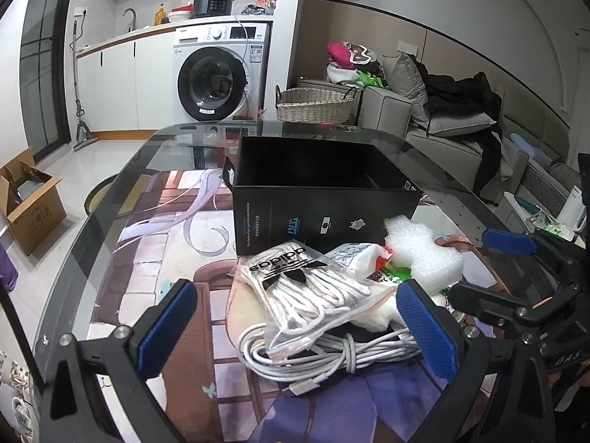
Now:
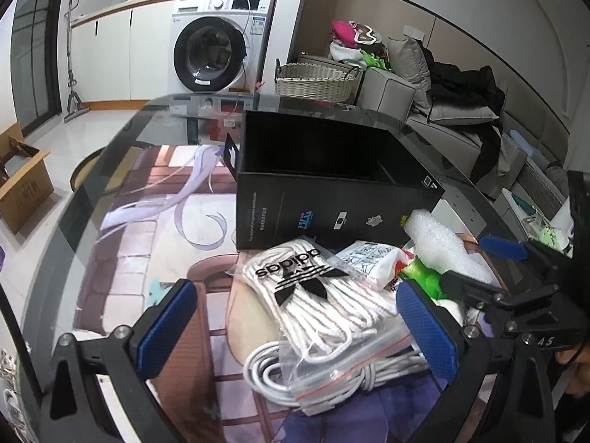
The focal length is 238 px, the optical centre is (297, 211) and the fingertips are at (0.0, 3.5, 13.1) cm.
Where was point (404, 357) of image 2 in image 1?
[384, 338]
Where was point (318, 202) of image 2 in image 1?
[305, 209]
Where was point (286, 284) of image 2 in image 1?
[273, 274]
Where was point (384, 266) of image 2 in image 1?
[362, 259]
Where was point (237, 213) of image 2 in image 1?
[235, 222]
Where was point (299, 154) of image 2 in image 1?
[289, 170]
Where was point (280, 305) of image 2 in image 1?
[266, 290]
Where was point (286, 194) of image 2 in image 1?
[274, 202]
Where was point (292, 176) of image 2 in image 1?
[278, 186]
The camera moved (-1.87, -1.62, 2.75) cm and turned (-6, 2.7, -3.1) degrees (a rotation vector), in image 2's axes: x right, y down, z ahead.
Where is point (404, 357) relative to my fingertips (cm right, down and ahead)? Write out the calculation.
Match in image 1: (384, 338)
Lens distortion: too large to triangulate
Estimated depth ~ 11.4 cm
Right of the camera ~ 6.5 cm
Down from the camera ~ 8.9 cm
Offset = (right, down, depth) - fingertips = (6.5, 8.9, 11.4) - (0.0, 3.5, 13.1) = (6.5, 5.4, -1.7) cm
Would the fingertips close on that exact spot? no
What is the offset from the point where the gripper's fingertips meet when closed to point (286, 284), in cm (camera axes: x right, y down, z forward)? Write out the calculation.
Match in image 1: (273, 274)
Lens distortion: small
Without the rotation = (273, 274) rotated by (6, -2.7, 3.1) degrees = (260, 247)
Disparity in y = 247 - 284 = -37 px
Pixels from centre = 247 - 211 = 36 px
Depth = (focal length * move down - pixels from centre * move ahead) / disparity = (238 * (-1.62) - 36 * 2.75) / (-37) = (-385.56 - 99) / (-37) = -484.56 / (-37) = 13.1 cm
Right of the camera = (x - centre x) * depth / focal length = (286 - 297) * 13.1 / 238 = -0.6 cm
Down from the camera = (y - centre y) * depth / focal length = (284 - 211) * 13.1 / 238 = 4.0 cm
Offset = (right, down, depth) - fingertips = (-0.6, 4.0, 13.1) - (0.0, 3.5, 13.1) = (-0.6, 0.5, 0.0) cm
Would the fingertips close on that exact spot? yes
